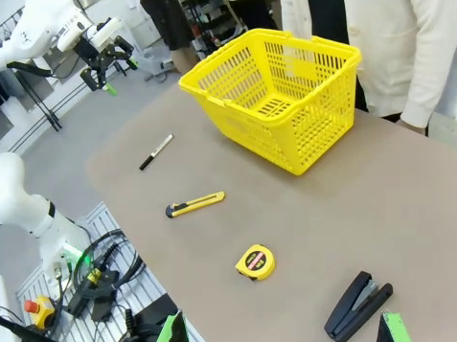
Input: Length of the straight line joining the marker @ (151,156) and the black stapler @ (362,298)?
Output: Around 69.0 cm
Input: Measure the width of the black stapler from the image.
Output: Around 5.3 cm
Input: So which is further, the black stapler or the basket?
Output: The basket
Input: Estimate the camera's range to the marker @ (151,156).
Output: Around 91.5 cm
